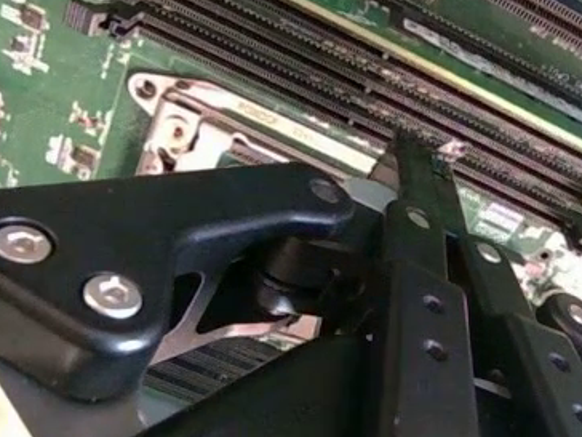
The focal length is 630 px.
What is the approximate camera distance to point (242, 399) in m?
0.072

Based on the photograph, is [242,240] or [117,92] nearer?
[242,240]

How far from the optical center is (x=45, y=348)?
70mm

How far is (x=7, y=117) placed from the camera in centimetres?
19.1

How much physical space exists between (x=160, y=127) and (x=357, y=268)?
8.9cm

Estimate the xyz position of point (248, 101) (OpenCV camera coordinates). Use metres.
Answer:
(-0.011, -0.032, 0.174)

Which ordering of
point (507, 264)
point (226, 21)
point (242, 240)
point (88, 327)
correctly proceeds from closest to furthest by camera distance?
point (88, 327)
point (242, 240)
point (507, 264)
point (226, 21)

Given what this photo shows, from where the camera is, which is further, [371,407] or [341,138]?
[341,138]

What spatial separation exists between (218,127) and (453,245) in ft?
0.257

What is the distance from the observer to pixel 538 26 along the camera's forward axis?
151 mm

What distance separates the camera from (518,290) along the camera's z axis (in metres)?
0.114

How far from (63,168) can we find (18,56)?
0.034m

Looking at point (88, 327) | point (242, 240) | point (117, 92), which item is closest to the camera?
point (88, 327)

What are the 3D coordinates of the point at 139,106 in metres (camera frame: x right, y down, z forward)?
(-0.042, -0.031, 0.181)

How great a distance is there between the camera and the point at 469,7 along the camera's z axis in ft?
0.498

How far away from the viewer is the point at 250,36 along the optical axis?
16.0 centimetres

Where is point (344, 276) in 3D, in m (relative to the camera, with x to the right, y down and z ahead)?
(0.009, 0.010, 0.111)

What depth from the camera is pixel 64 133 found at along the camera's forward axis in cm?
19.0

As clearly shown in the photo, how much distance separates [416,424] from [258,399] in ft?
0.059

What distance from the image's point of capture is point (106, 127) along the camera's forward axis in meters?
0.187

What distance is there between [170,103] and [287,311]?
0.085m

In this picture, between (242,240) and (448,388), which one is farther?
(242,240)
